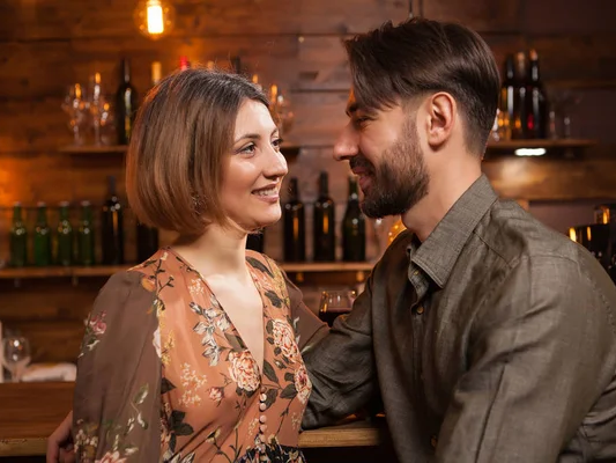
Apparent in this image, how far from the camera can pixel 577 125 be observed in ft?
14.0

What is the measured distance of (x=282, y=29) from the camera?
4.16 metres

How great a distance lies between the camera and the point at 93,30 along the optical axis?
4168 millimetres

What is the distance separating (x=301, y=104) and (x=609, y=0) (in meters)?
1.58

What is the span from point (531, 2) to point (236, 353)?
3.20 m

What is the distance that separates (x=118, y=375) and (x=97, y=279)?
9.39 feet

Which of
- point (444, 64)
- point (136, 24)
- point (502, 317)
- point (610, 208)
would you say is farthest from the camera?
point (136, 24)

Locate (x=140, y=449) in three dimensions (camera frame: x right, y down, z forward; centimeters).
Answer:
(-27, 35, 139)

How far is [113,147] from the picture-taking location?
393cm

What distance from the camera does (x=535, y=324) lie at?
1295 mm

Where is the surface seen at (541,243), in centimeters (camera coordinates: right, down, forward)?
(37, 2, 138)

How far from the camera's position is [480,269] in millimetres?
1456

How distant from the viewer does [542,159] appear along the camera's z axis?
426 centimetres

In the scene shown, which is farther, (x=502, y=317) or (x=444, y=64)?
(x=444, y=64)

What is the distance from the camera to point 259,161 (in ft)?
5.43

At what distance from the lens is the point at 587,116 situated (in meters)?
4.26

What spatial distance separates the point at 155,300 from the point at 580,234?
1.04m

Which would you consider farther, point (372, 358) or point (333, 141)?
point (333, 141)

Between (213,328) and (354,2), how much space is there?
9.52 feet

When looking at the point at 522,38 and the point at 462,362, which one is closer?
the point at 462,362

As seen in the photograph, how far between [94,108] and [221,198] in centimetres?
242

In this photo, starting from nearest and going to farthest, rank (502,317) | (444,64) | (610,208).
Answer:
(502,317), (444,64), (610,208)

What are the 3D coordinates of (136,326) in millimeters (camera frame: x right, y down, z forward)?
(-281, 156, 1443)
